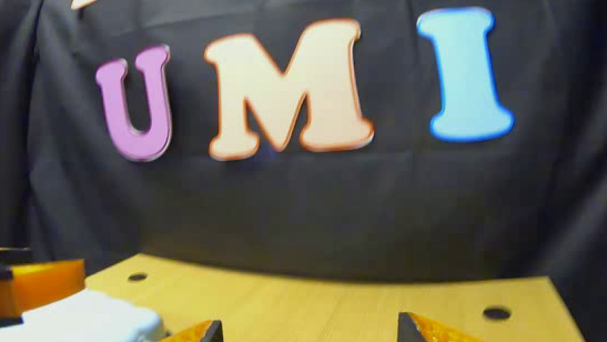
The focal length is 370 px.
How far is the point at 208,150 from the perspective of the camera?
82.8 centimetres

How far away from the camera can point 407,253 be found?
0.743 meters

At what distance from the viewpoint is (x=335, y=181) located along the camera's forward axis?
76.4cm

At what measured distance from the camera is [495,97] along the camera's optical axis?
0.637 meters

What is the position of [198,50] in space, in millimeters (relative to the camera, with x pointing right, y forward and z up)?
(-257, 799, 333)

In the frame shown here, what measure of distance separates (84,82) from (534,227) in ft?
4.262

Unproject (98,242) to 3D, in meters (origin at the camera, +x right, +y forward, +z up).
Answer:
(-0.668, 1.003, -0.264)

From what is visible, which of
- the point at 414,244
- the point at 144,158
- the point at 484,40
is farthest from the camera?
the point at 144,158

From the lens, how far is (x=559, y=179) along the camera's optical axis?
0.627 m

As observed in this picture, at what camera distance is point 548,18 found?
0.567m

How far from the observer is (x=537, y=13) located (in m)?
0.575

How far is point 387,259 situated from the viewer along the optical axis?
0.758 metres

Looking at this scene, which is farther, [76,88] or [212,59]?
[76,88]

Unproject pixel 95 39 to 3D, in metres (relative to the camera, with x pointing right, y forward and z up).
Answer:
(-0.636, 0.889, 0.457)

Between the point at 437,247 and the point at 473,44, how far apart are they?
1.624 feet

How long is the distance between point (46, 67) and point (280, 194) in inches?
37.70

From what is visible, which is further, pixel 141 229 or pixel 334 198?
pixel 141 229

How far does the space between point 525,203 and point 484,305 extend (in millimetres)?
259

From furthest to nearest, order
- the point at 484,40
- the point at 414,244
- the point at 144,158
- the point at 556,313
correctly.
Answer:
the point at 144,158
the point at 414,244
the point at 484,40
the point at 556,313

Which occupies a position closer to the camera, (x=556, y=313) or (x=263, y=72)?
(x=556, y=313)

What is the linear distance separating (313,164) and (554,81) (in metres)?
0.569

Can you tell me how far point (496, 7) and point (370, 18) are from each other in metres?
0.286

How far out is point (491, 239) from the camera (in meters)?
0.690
